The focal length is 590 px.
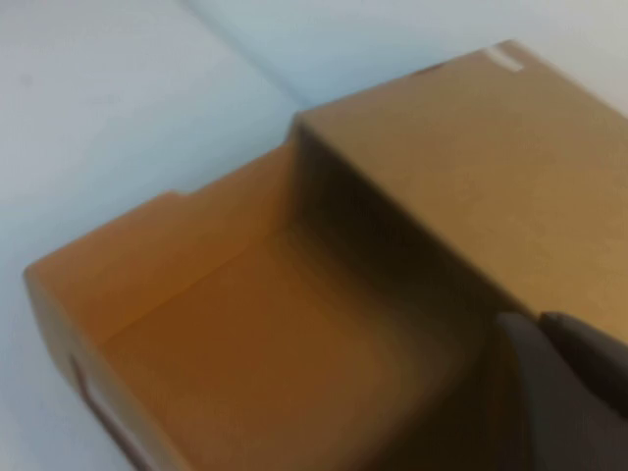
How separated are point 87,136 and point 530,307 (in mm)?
481

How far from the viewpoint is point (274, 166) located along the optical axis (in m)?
0.47

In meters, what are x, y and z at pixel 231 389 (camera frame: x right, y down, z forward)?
(-0.058, 0.113, 0.456)

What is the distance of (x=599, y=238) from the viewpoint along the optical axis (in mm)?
446

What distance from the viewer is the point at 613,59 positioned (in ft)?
1.99

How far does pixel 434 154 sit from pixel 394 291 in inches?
5.39

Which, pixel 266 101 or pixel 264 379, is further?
pixel 266 101

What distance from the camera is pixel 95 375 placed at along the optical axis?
347mm

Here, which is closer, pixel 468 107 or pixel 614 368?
pixel 614 368

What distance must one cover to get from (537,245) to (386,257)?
16.6cm

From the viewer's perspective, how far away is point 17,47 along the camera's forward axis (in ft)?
2.32

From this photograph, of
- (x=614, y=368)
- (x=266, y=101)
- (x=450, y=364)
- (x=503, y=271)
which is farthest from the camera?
(x=266, y=101)

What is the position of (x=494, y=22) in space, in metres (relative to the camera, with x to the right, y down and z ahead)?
(0.212, -0.249, 0.675)

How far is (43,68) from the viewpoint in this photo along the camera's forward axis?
0.69 meters

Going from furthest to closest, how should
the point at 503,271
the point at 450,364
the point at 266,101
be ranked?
the point at 266,101 > the point at 450,364 > the point at 503,271

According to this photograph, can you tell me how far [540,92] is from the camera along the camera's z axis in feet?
1.92

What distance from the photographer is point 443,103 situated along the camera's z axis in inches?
20.47

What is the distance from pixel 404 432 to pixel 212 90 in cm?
47.7

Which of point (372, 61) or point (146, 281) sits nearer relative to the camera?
point (146, 281)

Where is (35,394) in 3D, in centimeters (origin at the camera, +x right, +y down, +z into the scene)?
(-20.8, 11.8, 45.9)

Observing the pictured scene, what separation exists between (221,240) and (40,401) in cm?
18.4

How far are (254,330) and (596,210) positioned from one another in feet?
0.95

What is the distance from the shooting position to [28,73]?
0.68m
